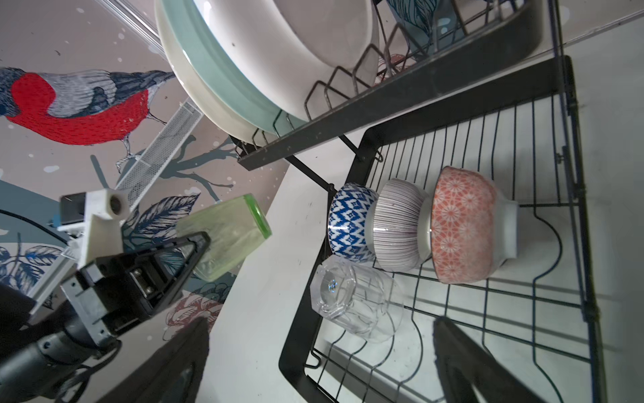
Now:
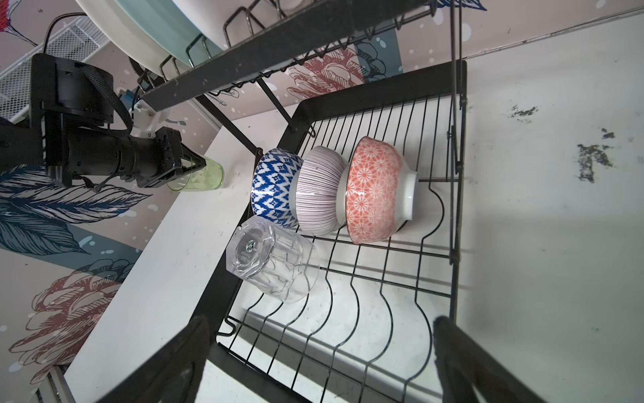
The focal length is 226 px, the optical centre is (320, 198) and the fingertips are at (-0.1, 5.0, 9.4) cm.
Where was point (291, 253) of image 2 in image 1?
[372, 291]
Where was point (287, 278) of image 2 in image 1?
[371, 319]
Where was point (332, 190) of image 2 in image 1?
[412, 226]
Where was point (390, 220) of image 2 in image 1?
[488, 261]
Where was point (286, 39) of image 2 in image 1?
[363, 110]
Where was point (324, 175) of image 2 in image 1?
[402, 211]
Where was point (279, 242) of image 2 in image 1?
[359, 282]
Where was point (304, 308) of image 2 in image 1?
[390, 350]
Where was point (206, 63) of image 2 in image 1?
[290, 135]
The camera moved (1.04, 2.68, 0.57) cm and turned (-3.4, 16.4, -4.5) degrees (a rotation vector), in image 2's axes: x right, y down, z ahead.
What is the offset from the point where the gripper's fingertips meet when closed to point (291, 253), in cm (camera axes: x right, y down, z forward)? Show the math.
In image 1: (372, 291)
Lens distortion: small, but non-square pixels can throw off triangulation
Estimated depth ≈ 25.6 cm
Right of the camera ≈ -3.3 cm
Down from the camera ≈ 5.8 cm
Offset = (right, down, depth) - fingertips = (-3.3, 5.8, 25.6) - (-0.1, 5.0, 9.4) = (-3.2, 0.8, 16.2) cm
Would the fingertips close on that exact spot? no
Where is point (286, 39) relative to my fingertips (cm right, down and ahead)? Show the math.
In image 1: (363, 110)
Lens distortion: small, but non-square pixels can throw off triangulation
Estimated depth ≈ 12.4 cm
Right of the camera ≈ -1.9 cm
Down from the camera ≈ -8.1 cm
Offset = (right, down, depth) - fingertips = (-1.9, -8.1, 12.4) - (-0.1, 5.0, 9.4) = (-1.8, -13.1, 3.0) cm
Would the fingertips close on that exact spot? no
